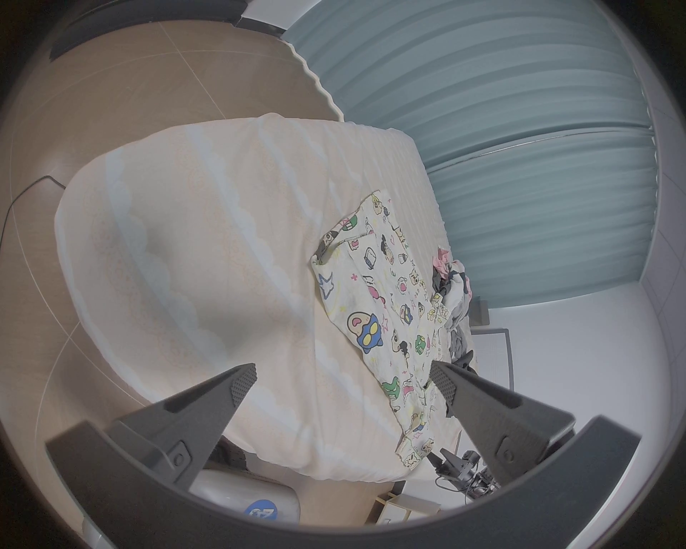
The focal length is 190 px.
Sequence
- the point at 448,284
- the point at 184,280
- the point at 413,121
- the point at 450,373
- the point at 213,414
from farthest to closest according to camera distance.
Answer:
the point at 413,121, the point at 448,284, the point at 184,280, the point at 450,373, the point at 213,414

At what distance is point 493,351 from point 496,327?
0.291 metres

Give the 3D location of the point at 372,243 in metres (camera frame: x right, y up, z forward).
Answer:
(0.046, 0.046, 0.276)

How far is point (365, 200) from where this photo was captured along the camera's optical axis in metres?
0.310

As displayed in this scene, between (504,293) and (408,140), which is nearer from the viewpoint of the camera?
(408,140)

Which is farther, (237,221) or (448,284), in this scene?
(448,284)

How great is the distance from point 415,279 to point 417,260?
9.0 cm

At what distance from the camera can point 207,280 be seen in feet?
0.363

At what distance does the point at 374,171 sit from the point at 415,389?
1.604 ft

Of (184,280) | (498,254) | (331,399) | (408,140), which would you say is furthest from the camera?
(498,254)

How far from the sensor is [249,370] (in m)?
0.085

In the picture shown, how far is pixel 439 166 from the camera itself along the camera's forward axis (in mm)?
1169

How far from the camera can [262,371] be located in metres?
0.127

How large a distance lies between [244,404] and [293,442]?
0.231ft

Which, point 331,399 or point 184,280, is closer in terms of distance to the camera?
point 184,280

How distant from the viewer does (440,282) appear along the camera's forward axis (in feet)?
2.163

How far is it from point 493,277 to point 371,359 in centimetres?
199.0

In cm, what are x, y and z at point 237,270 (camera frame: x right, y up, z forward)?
(-8.0, 0.3, 12.9)

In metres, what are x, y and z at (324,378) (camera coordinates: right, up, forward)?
(-0.018, -0.105, 0.170)

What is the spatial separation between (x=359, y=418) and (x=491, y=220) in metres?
1.706

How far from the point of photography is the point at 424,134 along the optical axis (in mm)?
1077

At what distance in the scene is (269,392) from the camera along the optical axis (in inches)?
4.98

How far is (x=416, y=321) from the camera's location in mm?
399
